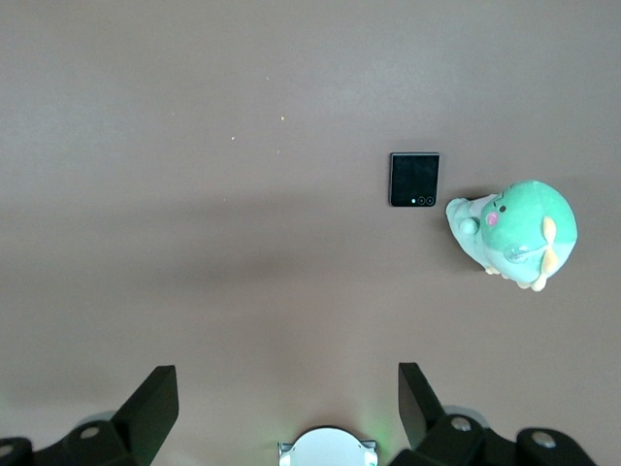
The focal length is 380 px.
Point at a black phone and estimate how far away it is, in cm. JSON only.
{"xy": [412, 169], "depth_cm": 57.3}
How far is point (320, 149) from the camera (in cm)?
57.9
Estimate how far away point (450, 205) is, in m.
0.581
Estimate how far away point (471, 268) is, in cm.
61.8
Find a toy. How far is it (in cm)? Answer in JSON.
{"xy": [518, 232], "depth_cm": 42.9}
